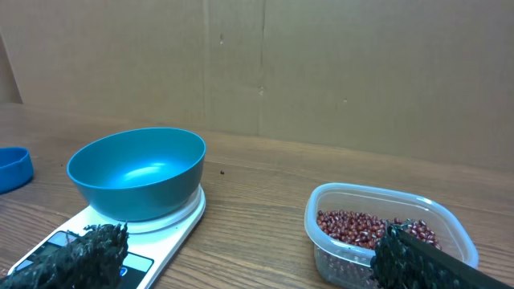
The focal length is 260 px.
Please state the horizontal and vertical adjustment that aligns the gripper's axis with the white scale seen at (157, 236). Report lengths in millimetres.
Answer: Left: 118 mm; down: 160 mm.
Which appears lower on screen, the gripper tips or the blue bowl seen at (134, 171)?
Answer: The gripper tips.
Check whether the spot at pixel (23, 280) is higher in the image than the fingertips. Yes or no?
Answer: No.
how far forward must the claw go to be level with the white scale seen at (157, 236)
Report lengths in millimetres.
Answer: 164 mm.
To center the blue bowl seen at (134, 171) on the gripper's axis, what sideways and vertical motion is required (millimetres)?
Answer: Left: 186 mm; down: 133 mm.
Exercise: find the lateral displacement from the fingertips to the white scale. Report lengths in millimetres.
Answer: Left: 118 mm.
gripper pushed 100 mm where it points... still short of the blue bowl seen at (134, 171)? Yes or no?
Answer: Yes.
